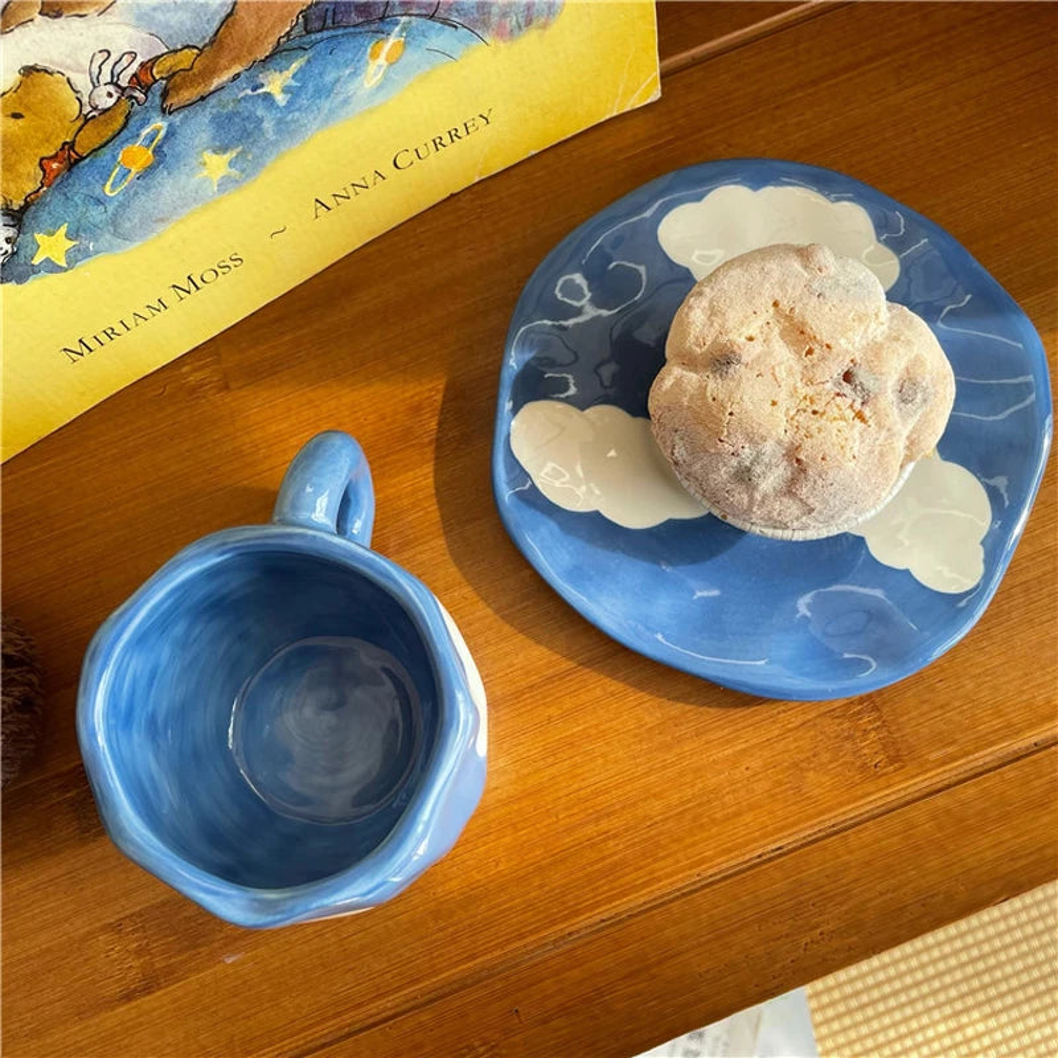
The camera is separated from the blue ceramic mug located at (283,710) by 0.407 m.
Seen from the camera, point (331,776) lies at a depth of 0.403 m.
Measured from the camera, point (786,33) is 0.440 m away.
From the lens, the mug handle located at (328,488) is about 0.369 m away.
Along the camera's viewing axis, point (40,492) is 0.428 m out.
